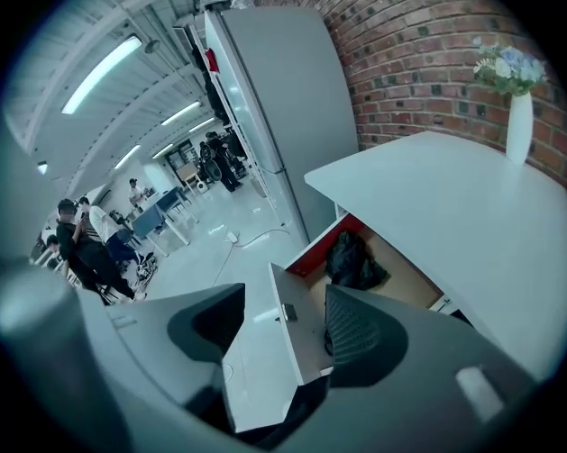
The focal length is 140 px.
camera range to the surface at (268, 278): 104 cm
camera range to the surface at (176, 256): 177 cm
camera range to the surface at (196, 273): 133 cm
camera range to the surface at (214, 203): 296 cm
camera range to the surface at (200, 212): 277 cm
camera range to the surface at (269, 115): 46 cm
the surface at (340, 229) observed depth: 37 cm
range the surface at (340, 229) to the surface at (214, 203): 319 cm
